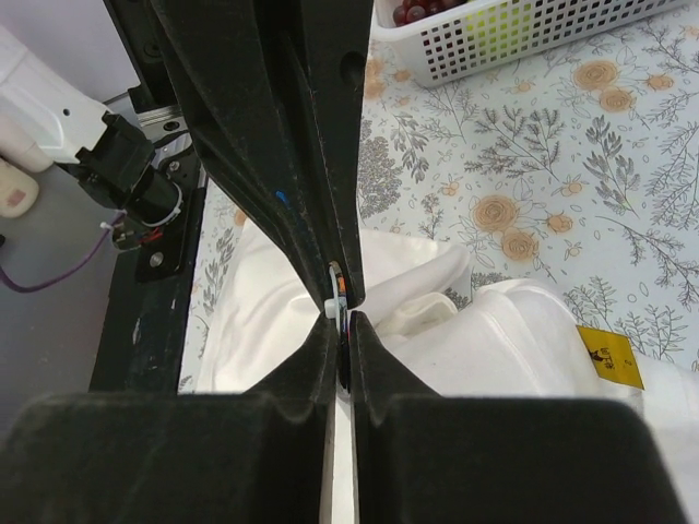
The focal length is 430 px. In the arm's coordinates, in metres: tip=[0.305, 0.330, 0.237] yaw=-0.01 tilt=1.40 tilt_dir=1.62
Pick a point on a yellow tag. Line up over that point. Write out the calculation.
Yellow tag: pixel (609, 352)
Where the gripper would land: (345, 321)
Offset right in the image ≈ 0.110 m
Offset up in the image ≈ 0.023 m, ignoring height (the point only appears below the landing spot because of the viewpoint)
Image right, in the arm's axes = (cos(yaw), sin(yaw)) = (cos(-0.01), sin(-0.01)) = (1.000, -0.010)
Image up, in the arm's axes = (-sin(yaw), cos(yaw)) = (0.010, 1.000)
Move = offset right * image right + offset up * image up = 0.110 * (1.000, -0.010) + 0.023 * (0.010, 1.000) = (0.110, 0.022) m
Goal = tip + move = (0.305, 0.330) + (0.110, 0.022) = (0.415, 0.352) m
Length of the move = sqrt(0.110^2 + 0.022^2) = 0.112 m
Lined up before the move (within 0.02 m)? 0.112 >= 0.02, so no
